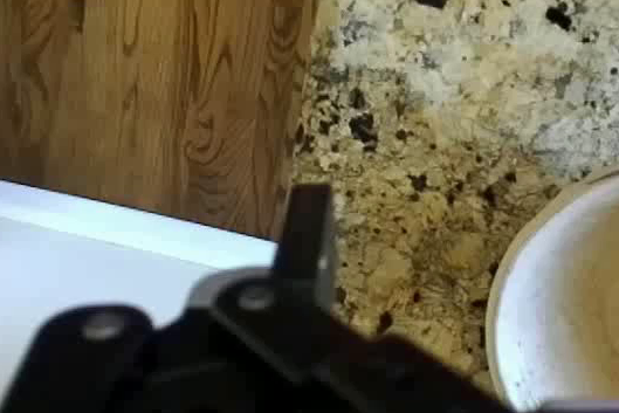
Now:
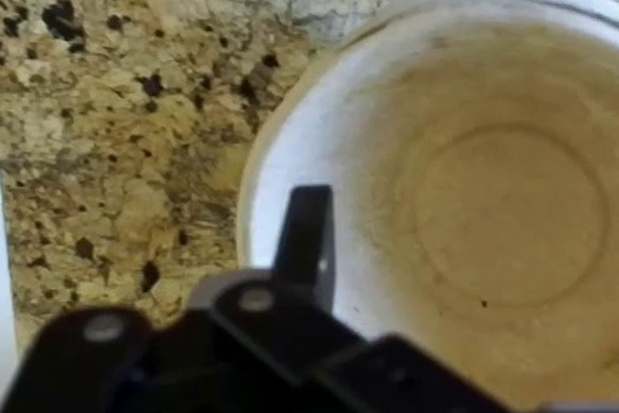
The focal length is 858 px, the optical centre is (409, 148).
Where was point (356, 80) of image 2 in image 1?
[594, 203]
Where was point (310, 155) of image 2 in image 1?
[547, 250]
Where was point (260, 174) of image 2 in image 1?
[515, 262]
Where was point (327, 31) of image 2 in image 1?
[556, 161]
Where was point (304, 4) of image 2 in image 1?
[543, 140]
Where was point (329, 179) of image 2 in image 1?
[551, 268]
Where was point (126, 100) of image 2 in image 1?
[397, 190]
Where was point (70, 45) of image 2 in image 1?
[365, 145]
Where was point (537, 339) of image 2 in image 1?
out of view
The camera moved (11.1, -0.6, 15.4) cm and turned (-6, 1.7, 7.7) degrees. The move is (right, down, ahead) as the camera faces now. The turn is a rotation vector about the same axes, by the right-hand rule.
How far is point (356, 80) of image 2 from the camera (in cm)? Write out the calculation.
Match in image 1: (594, 203)
Lens distortion: small
With the camera's turn undone = (594, 203) rotated by (6, -1.7, -7.7) degrees = (567, 90)
Parallax in x = 567 - 356 = 211 px
Pixels from centre = 567 - 409 = 158 px
Depth = (focal length * move right - pixels from centre * move ahead) / parallax = (858 * 11.1 - 158 * 15.4) / 211 = (9523.8 - 2433.2) / 211 = 7090.6 / 211 = 33.6 cm
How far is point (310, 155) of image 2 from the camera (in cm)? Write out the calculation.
Match in image 1: (547, 250)
Lens distortion: small
With the camera's turn undone = (547, 250) rotated by (6, -1.7, -7.7) degrees = (527, 142)
Parallax in x = 527 - 310 = 217 px
Pixels from centre = 527 - 409 = 118 px
Depth = (focal length * move right - pixels from centre * move ahead) / parallax = (858 * 11.1 - 118 * 15.4) / 217 = (9523.8 - 1817.2) / 217 = 7706.6 / 217 = 35.5 cm
